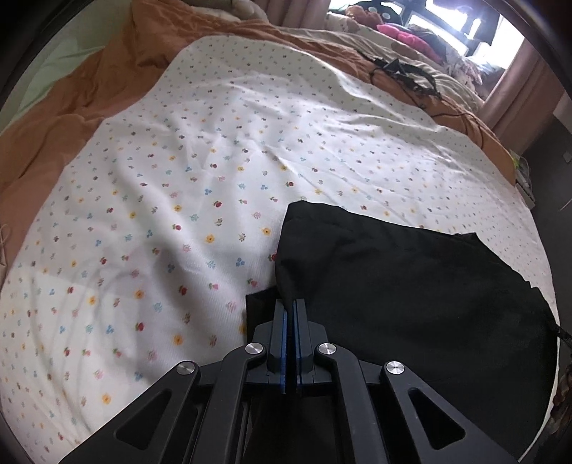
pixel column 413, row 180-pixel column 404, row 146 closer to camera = Pixel column 413, row 180.
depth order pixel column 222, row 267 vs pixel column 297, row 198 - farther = Pixel column 297, row 198.
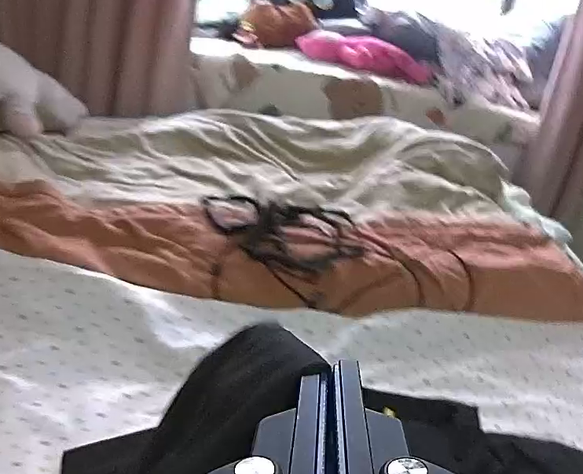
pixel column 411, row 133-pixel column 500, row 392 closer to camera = Pixel column 500, row 392.
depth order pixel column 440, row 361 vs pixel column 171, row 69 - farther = Pixel column 171, row 69.
